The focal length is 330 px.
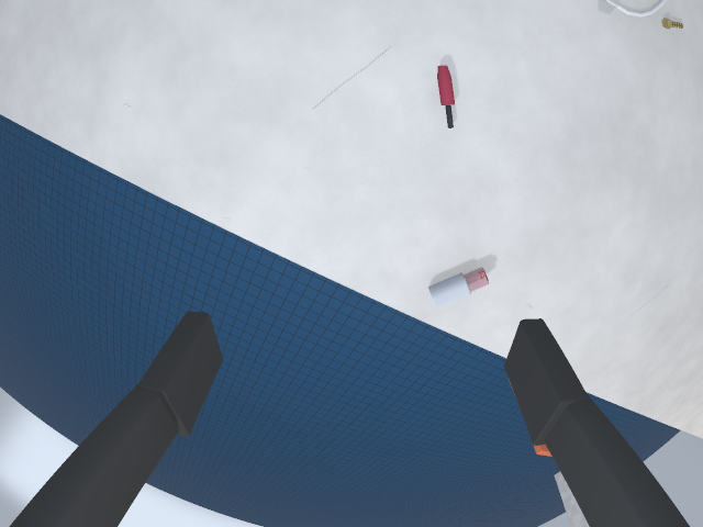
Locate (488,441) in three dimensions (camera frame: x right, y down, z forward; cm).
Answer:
(90.9, 118.7, 186.9)

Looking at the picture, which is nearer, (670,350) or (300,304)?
(670,350)

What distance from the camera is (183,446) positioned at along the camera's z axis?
2.080 meters

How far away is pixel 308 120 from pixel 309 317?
1251 mm

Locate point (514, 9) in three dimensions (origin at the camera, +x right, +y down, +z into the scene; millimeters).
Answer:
(98, -153, 142)

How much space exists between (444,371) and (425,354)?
0.550 ft

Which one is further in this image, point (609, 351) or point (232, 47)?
point (609, 351)

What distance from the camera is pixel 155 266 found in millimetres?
1294

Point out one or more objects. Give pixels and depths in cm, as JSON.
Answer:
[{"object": "plug", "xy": [457, 287], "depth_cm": 22.1}]

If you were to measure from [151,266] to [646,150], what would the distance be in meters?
1.584

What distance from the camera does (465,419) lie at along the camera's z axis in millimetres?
1731

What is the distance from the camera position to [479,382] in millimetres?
1566

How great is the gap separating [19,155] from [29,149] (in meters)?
0.111

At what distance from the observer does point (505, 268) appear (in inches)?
8.96

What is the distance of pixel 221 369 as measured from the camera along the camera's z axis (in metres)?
1.582

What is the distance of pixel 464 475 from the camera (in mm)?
2127

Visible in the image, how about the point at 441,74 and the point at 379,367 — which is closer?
the point at 441,74

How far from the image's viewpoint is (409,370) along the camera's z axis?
1.524m
